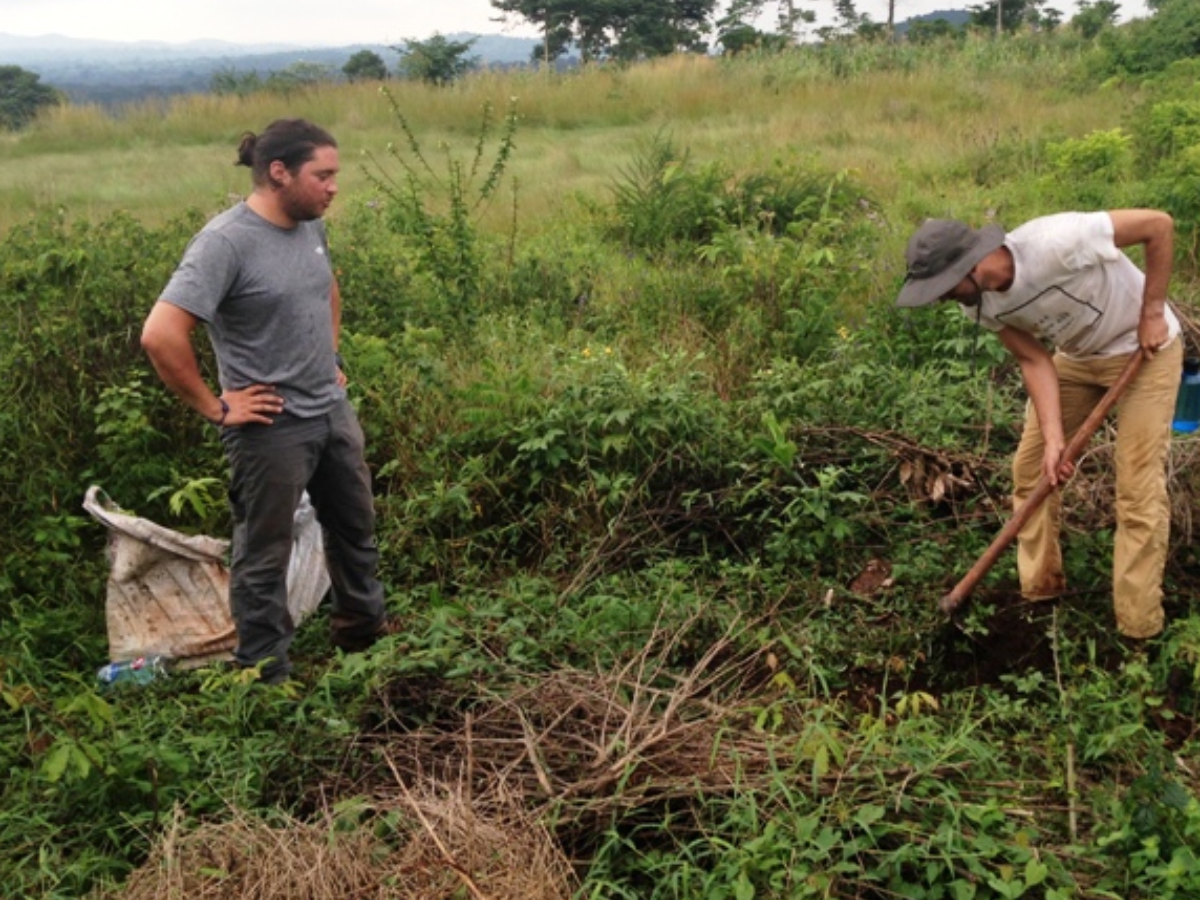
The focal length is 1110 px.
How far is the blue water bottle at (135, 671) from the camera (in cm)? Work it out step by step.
Edges: (97, 678), (166, 667)
True size ~ 22.8 cm
Apparent size = sqrt((166 - 97)**2 + (678 - 667)**2) = 70 px
Depth = focal length * true size / apparent size = 1110 * 22.8 / 70 = 361.5 cm
